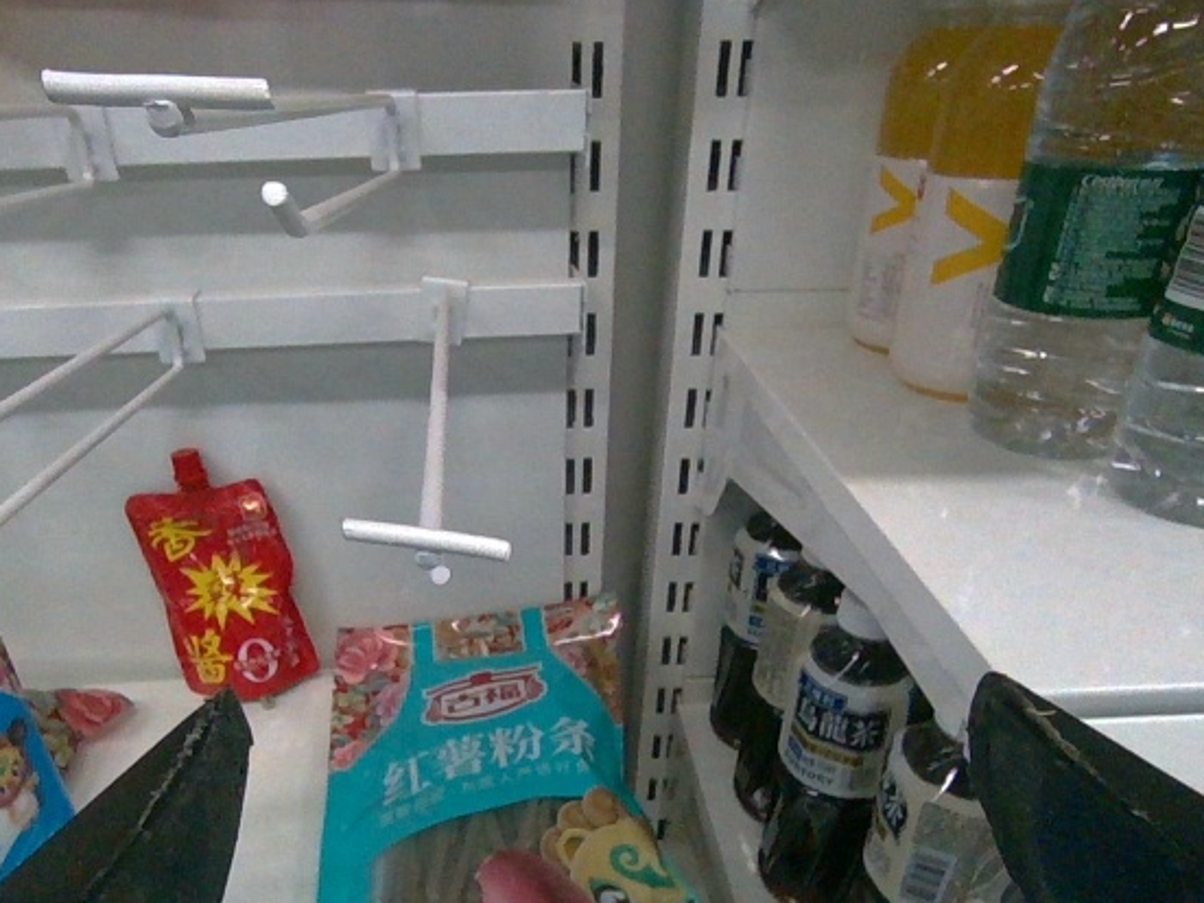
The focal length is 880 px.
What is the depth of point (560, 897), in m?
0.42
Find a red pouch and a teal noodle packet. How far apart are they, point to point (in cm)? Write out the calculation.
Red pouch: at (210, 541), depth ≈ 56.9 cm
Teal noodle packet: at (501, 897), depth ≈ 41.5 cm
Offset across the image ≈ 25.6 cm
Depth offset = 56.9 − 41.5 = 15.4 cm
Straight-line distance = √(offset across the image² + depth offset²) = √(25.6² + 15.4²) = 29.9 cm
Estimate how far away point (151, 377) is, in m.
0.52
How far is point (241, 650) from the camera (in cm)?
59.3
